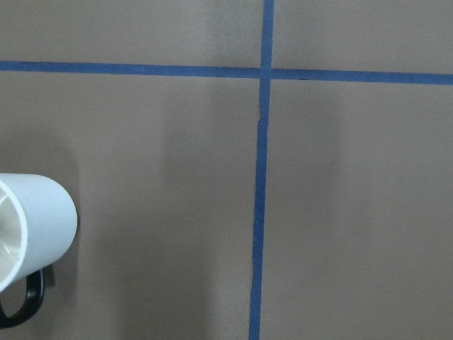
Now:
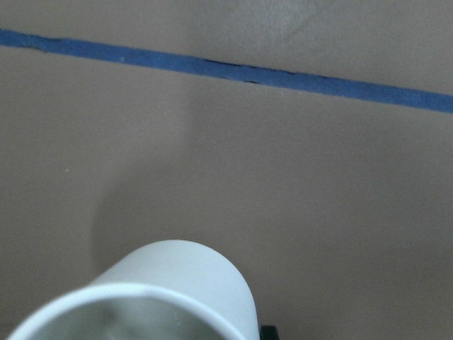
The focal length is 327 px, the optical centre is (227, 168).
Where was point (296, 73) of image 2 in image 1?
[72, 63]
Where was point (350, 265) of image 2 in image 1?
[115, 171]
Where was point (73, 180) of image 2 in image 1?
out of view
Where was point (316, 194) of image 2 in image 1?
[91, 132]
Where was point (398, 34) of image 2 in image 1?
[127, 34]
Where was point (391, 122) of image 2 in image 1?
[128, 85]
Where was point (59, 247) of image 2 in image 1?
out of view
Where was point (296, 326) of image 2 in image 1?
[89, 210]
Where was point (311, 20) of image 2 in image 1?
[77, 32]
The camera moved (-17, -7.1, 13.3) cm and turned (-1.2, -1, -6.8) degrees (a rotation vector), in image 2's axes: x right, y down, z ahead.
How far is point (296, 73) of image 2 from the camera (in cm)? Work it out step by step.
Same point in image 1: (72, 63)
Lens distortion: small
Without the rotation = (72, 63) rotated by (1.2, 1, 6.8) degrees = (92, 39)
Disparity in x = 92 - 296 = -204 px
Pixels from centre = 92 - 227 = -135 px
Depth = (focal length * move right - pixels from centre * move ahead) / disparity = (327 * (-17) - (-135) * 13.3) / (-204) = (-5559 - (-1795.5)) / (-204) = -3763.5 / (-204) = 18.4 cm
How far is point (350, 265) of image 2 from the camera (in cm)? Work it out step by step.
Same point in image 1: (115, 171)
Lens distortion: small
Without the rotation = (115, 171) rotated by (1.2, 1, 6.8) degrees = (122, 151)
Disparity in x = 122 - 350 = -228 px
Pixels from centre = 122 - 227 = -105 px
Depth = (focal length * move right - pixels from centre * move ahead) / disparity = (327 * (-17) - (-105) * 13.3) / (-228) = (-5559 - (-1396.5)) / (-228) = -4162.5 / (-228) = 18.3 cm
